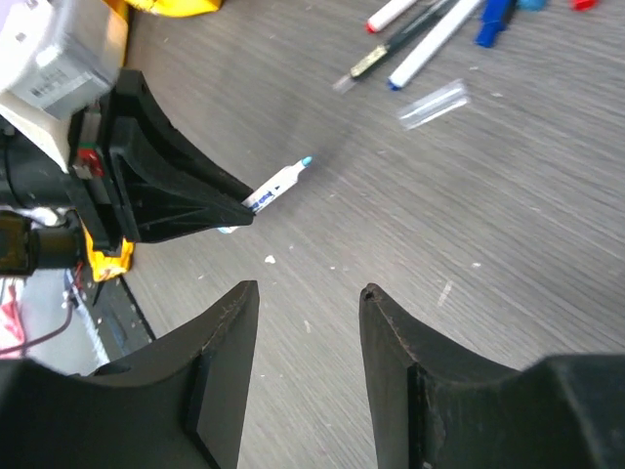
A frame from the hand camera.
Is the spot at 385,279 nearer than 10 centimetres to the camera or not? no
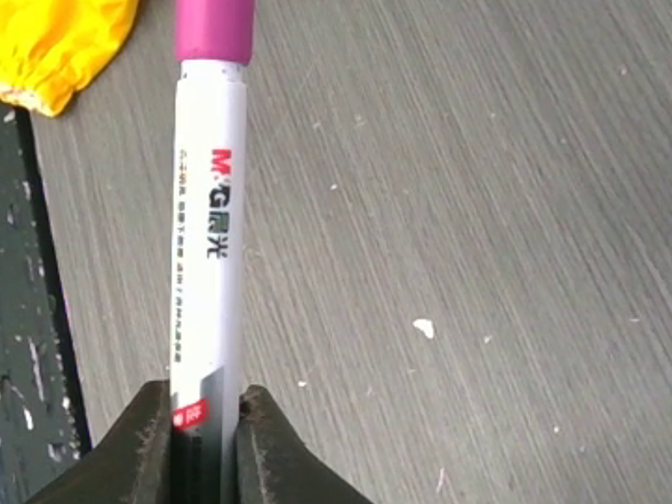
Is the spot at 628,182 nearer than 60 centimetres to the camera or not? yes
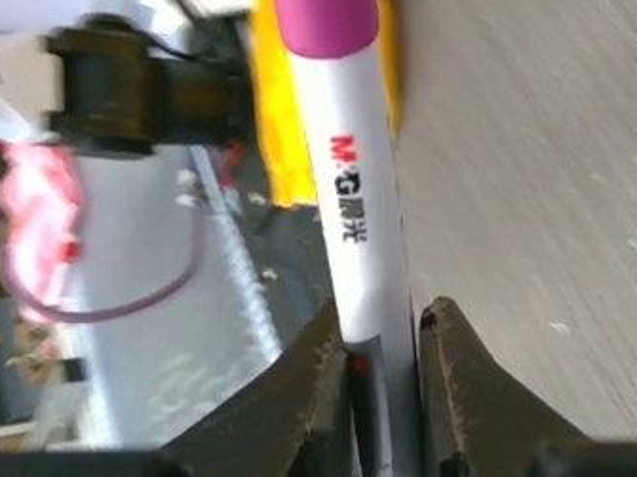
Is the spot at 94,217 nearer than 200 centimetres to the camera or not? yes
